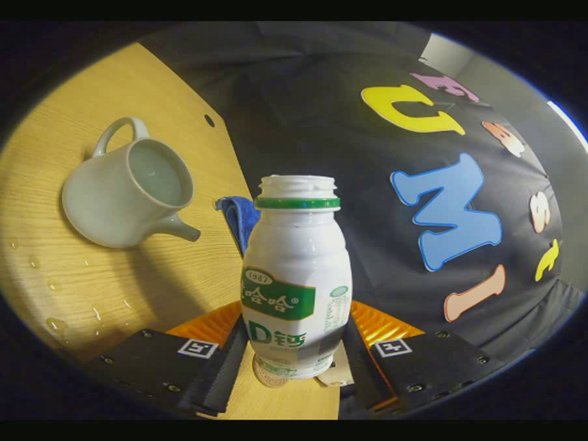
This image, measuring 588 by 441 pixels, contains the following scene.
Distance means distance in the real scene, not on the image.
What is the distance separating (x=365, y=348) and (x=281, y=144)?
1.756 feet

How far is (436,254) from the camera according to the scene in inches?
17.40

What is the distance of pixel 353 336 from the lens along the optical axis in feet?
0.288

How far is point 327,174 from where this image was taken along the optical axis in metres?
0.484

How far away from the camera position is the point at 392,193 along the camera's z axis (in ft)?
1.523

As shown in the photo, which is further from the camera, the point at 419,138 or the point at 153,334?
the point at 419,138

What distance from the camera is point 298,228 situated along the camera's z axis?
0.087 m

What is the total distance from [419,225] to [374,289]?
0.759ft

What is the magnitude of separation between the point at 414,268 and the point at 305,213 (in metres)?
0.512

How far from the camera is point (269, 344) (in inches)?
3.59

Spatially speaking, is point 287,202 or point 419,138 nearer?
point 287,202

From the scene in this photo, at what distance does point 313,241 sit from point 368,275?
17.49 inches

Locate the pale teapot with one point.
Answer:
(128,195)

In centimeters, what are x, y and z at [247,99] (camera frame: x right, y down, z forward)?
(-14.2, -46.6, 51.3)

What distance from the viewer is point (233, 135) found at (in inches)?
20.63

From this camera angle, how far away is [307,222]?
3.46 inches

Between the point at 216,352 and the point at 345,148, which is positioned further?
the point at 345,148

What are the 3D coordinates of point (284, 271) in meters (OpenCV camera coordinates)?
(-0.004, 0.025, 0.083)

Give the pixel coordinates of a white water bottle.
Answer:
[296, 266]
